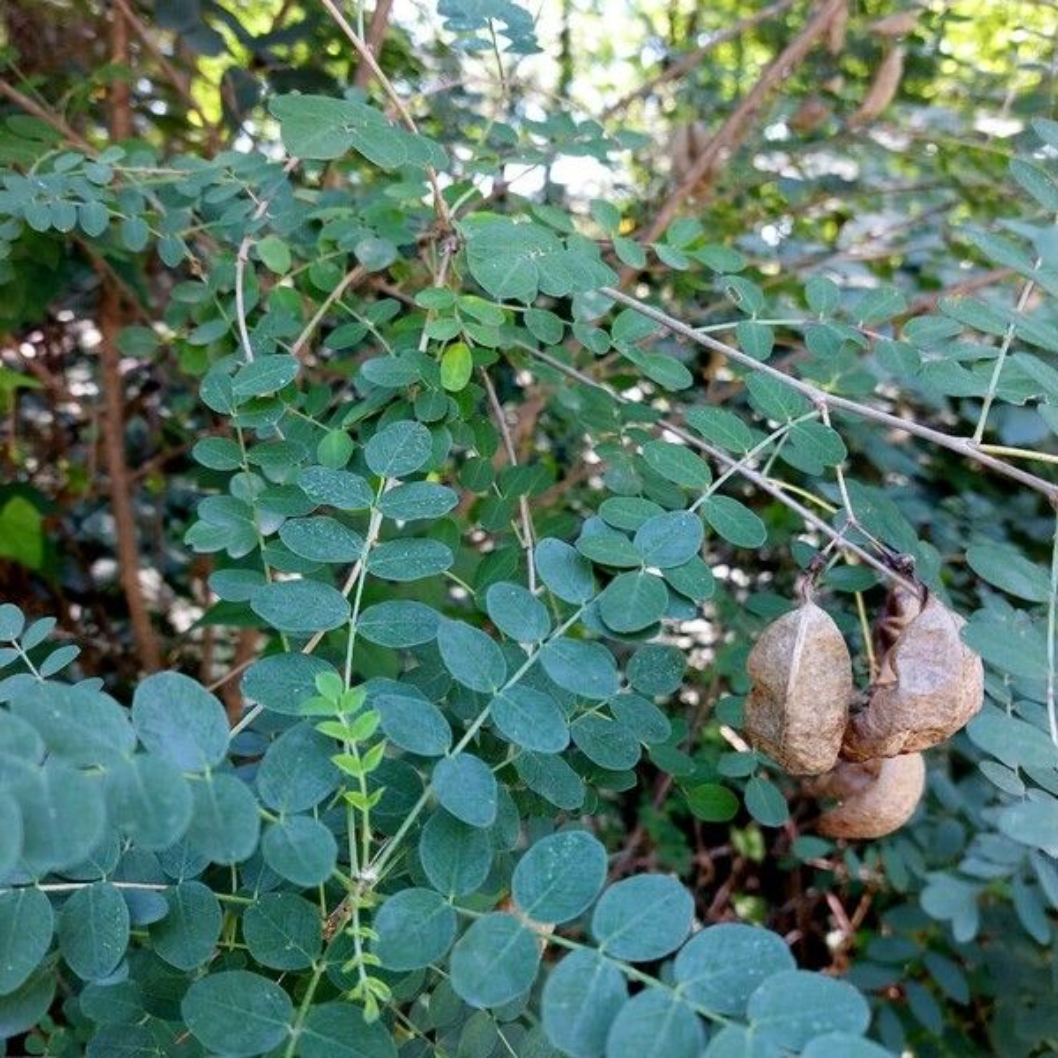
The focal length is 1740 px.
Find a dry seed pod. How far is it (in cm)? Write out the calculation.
Position in the image: (799, 692)
Edge pixels: (796, 774), (806, 602)
Size in pixels = sqrt((806 - 796)**2 + (774 - 602)**2) = 172 px
Real size ~ 5.3 cm
Distance from the camera = focal length * real size / size in pixels = 1740 * 5.3 / 172 = 53.6 cm
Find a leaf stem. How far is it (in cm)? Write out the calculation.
Position in the image: (462, 745)
Edge pixels: (371, 868), (579, 607)
Size in pixels = sqrt((579 - 371)**2 + (868 - 607)**2) = 334 px
Real size ~ 8.8 cm
Distance from the camera = focal length * real size / size in pixels = 1740 * 8.8 / 334 = 45.8 cm
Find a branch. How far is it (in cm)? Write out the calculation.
Position in the image: (120, 475)
Edge pixels: (103, 281), (145, 669)
Size in pixels = sqrt((145 - 103)**2 + (669 - 281)**2) = 390 px
Real size ~ 20.7 cm
Distance from the camera = focal length * real size / size in pixels = 1740 * 20.7 / 390 = 92.4 cm
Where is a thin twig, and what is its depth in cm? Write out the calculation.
Position in the image: (734, 464)
Edge pixels: (519, 344), (910, 584)
Size in pixels = sqrt((910 - 519)**2 + (584 - 344)**2) = 459 px
Real size ~ 14.3 cm
Distance from the camera = focal length * real size / size in pixels = 1740 * 14.3 / 459 = 54.2 cm
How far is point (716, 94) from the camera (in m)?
1.062
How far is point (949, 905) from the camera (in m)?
0.767
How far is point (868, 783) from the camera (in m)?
0.589
